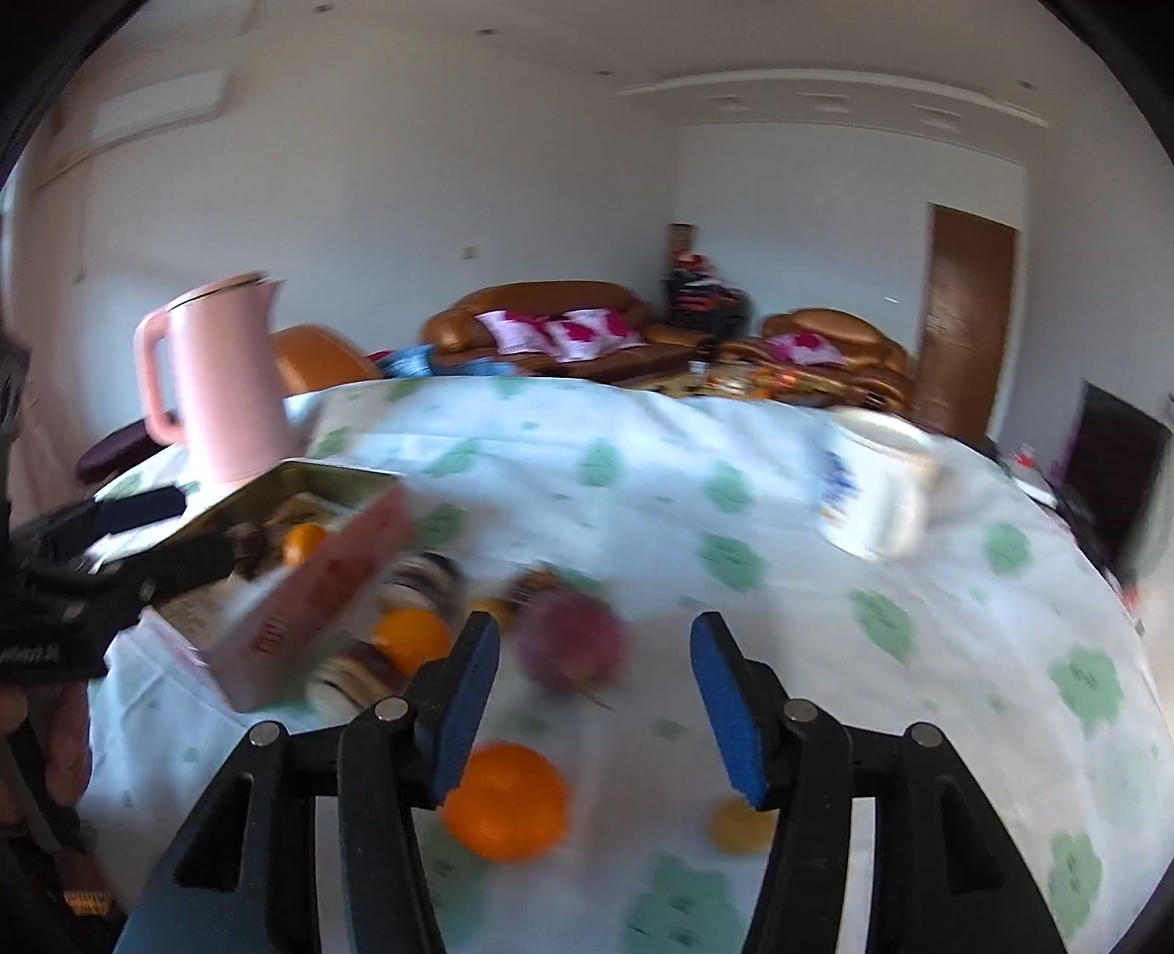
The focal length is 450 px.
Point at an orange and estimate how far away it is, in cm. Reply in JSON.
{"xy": [507, 806], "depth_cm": 12.6}
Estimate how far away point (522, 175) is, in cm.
263.8
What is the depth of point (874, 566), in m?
0.298
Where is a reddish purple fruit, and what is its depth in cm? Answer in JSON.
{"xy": [569, 634], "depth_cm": 19.0}
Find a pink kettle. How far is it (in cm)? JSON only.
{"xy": [234, 428], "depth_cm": 36.1}
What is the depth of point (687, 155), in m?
3.587
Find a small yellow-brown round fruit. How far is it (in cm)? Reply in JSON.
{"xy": [303, 538], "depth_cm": 26.1}
